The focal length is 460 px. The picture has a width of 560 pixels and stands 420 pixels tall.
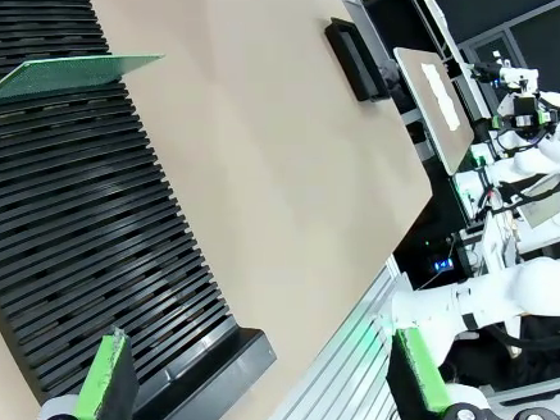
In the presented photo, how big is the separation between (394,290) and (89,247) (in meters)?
0.89

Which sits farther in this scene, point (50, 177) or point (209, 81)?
point (209, 81)

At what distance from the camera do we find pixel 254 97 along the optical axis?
58.0cm

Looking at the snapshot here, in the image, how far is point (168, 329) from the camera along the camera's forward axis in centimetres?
32.9

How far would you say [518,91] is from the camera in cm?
91.3

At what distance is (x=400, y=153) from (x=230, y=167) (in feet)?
1.93

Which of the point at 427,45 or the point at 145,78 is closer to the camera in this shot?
the point at 145,78

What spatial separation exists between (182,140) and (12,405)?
0.29m

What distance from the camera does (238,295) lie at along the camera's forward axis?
441 mm

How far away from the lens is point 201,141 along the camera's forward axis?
47.2 cm

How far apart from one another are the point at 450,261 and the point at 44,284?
9.765 ft

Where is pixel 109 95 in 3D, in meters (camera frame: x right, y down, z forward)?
(-0.141, -0.095, 0.359)

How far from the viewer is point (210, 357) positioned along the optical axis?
1.130ft

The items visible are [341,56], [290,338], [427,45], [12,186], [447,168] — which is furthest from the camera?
[427,45]

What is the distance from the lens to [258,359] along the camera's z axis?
14.18 inches

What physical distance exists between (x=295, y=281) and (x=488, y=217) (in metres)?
2.01

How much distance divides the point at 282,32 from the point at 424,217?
153.9cm

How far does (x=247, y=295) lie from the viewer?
45.0 centimetres

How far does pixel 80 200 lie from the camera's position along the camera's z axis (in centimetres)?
30.8

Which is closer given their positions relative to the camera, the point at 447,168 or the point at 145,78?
the point at 145,78

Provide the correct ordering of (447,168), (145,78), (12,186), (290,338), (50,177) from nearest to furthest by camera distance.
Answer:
(12,186) → (50,177) → (145,78) → (290,338) → (447,168)

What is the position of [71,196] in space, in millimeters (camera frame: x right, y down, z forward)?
(-147, -10, 304)

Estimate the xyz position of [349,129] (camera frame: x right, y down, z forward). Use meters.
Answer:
(0.122, -0.141, 0.802)
